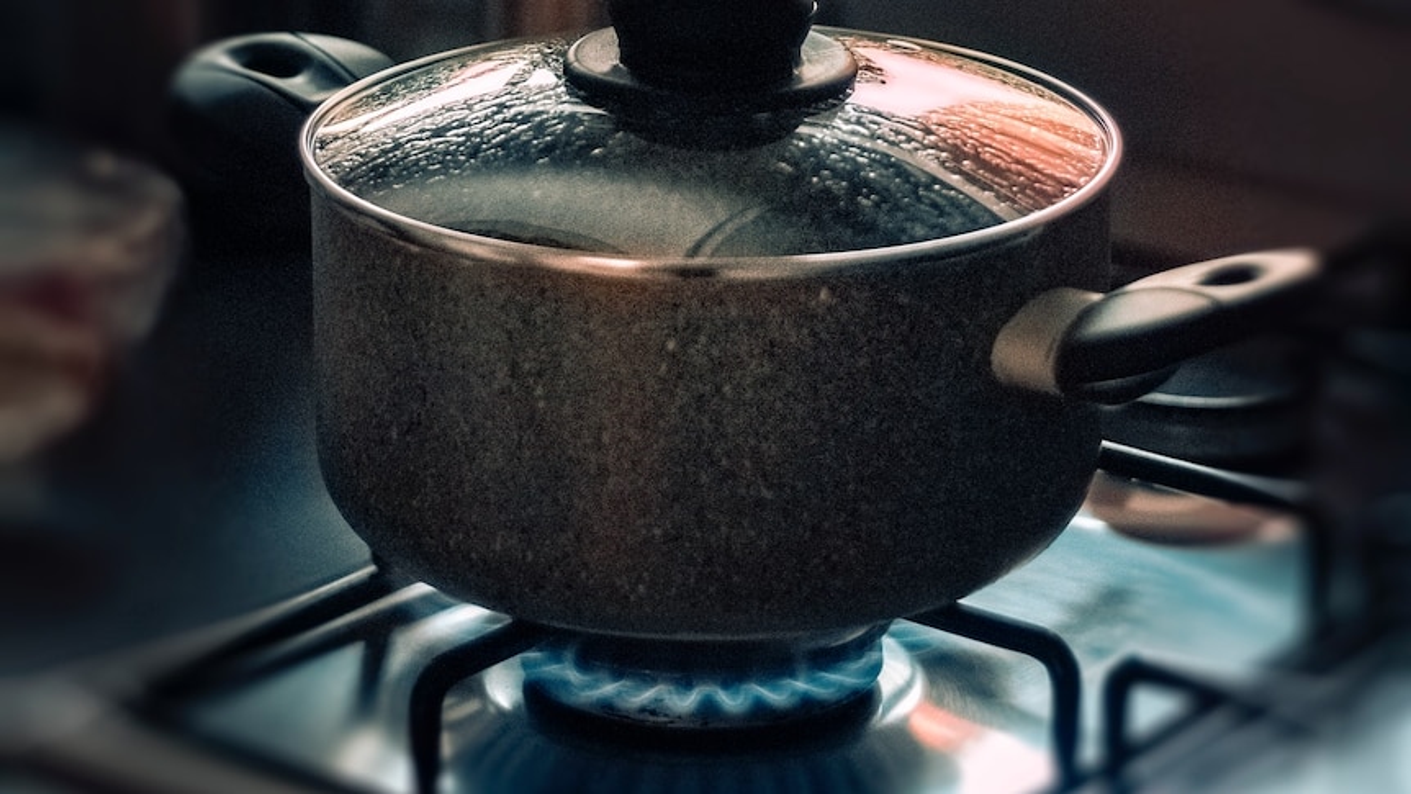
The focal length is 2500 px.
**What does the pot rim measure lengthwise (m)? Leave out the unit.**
0.187

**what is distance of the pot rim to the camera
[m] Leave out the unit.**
0.575

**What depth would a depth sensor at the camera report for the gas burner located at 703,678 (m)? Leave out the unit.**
0.666

